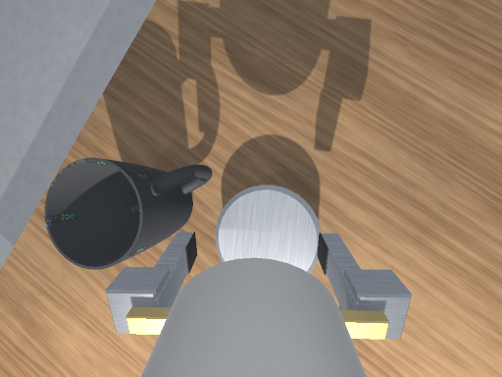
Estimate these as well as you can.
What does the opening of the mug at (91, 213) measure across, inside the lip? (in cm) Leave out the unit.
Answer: 6.7
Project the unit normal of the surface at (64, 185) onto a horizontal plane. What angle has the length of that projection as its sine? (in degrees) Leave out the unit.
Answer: 90
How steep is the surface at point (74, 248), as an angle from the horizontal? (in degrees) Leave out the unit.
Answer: 90
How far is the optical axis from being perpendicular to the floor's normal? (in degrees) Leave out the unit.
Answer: 80
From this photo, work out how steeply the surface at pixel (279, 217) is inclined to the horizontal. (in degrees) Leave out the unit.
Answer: 0
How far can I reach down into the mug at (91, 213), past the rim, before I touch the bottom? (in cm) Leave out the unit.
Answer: 8.5
